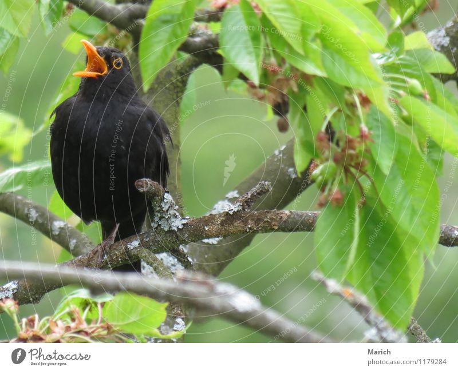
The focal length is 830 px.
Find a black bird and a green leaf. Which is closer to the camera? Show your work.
Black bird: pixel (107, 146), depth ≈ 72.1 cm
Green leaf: pixel (387, 264), depth ≈ 56.7 cm
Depths: 56.7 < 72.1
Closer: green leaf
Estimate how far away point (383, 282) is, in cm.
56.5
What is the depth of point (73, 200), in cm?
76.2
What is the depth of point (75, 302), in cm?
54.9
